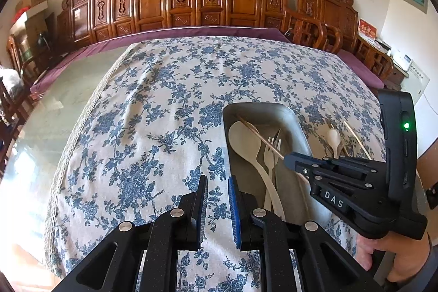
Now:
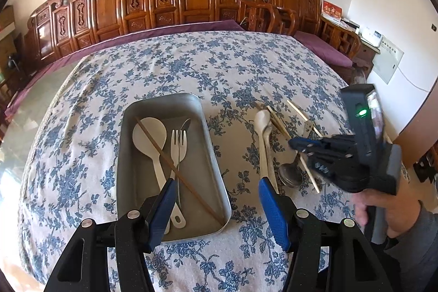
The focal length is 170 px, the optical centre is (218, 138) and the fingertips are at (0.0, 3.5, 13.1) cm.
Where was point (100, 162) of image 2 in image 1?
[181, 160]
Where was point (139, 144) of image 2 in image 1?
[235, 147]
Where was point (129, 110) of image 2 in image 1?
[226, 110]
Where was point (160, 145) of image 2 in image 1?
[256, 151]
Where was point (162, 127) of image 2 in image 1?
[257, 132]
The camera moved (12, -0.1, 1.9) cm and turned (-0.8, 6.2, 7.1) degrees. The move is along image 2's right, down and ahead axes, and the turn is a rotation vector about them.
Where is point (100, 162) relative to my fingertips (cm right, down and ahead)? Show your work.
In image 1: (181, 160)
Lens distortion: too large to triangulate
Depth by eye: about 23.7 cm
Right of the camera: about -20.1 cm
Down from the camera: about 4.1 cm
Offset = (right, down, depth) - fingertips = (-20.1, 4.1, 23.7) - (0.0, 3.5, 13.1) = (-20.1, 0.6, 10.6) cm
Would the fingertips close on that exact spot? no
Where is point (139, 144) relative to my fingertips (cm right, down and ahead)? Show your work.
In image 1: (235, 147)
Lens distortion: too large to triangulate
Depth by eye: about 24.0 cm
Right of the camera: about -12.2 cm
Down from the camera: about 1.0 cm
Offset = (right, down, depth) - fingertips = (-12.2, 1.0, 24.0) - (0.0, 3.5, 13.1) = (-12.2, -2.5, 10.9) cm
Would the fingertips close on that exact spot? no
